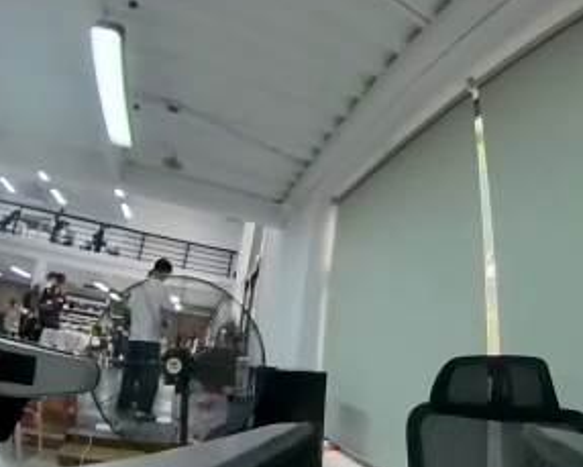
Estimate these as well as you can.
Prompt: How far does the camera sit from pixel column 349, row 266? Tell me briefly.
Response: Along the camera's viewing axis, pixel column 349, row 266 is 2.50 m out.

Prompt: How far does the camera sit from pixel column 453, row 282? Tell me briefly.
Response: Along the camera's viewing axis, pixel column 453, row 282 is 1.30 m out.

Prompt: How far does the camera sit from pixel column 488, row 327? Tell me briefly.
Response: Along the camera's viewing axis, pixel column 488, row 327 is 1.03 m out.

Prompt: How far does the camera sit from pixel column 351, row 339? Tell me briefly.
Response: Along the camera's viewing axis, pixel column 351, row 339 is 2.17 m out.

Prompt: How far does the camera sit from pixel column 390, row 33? Tell me briefly.
Response: Along the camera's viewing axis, pixel column 390, row 33 is 1.74 m out.

Prompt: How far does the camera sit from pixel column 565, row 156? Tell me briefly.
Response: Along the camera's viewing axis, pixel column 565, row 156 is 0.86 m out.

